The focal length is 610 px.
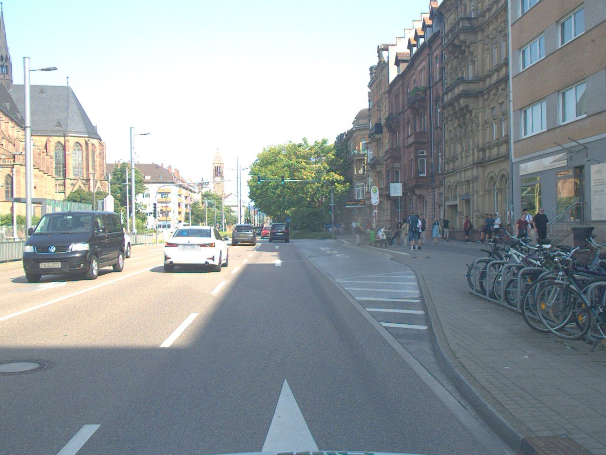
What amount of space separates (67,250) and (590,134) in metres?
21.3

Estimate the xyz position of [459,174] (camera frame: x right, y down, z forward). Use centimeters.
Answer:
(1101, -357, 4316)

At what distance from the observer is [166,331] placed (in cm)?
869

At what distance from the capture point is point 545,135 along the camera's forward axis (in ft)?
99.4

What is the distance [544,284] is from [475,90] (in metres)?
33.5

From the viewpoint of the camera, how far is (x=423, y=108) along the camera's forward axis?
171ft

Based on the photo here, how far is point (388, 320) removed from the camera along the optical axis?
9.80 metres

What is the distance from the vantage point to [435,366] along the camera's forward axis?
673cm

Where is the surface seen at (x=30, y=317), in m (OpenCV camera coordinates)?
(-4.42, 1.38, 9.87)

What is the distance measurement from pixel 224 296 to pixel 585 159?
19.9 m

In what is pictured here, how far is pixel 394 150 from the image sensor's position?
2489 inches

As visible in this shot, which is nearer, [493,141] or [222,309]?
[222,309]

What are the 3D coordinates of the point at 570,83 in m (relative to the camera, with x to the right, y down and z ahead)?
(12.01, -6.17, 27.61)

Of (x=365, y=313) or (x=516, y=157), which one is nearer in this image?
(x=365, y=313)

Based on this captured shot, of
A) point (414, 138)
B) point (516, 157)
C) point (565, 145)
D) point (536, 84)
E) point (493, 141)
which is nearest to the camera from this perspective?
point (565, 145)

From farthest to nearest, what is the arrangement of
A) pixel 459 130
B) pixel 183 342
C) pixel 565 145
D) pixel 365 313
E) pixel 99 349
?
pixel 459 130 → pixel 565 145 → pixel 365 313 → pixel 183 342 → pixel 99 349

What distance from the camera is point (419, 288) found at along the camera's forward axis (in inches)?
534

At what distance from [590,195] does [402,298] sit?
17.6 m

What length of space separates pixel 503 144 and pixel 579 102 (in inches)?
306

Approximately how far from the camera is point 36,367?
6.38 meters

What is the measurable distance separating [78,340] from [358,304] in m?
5.50

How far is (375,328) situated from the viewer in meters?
9.05

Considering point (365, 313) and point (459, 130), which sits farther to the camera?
point (459, 130)
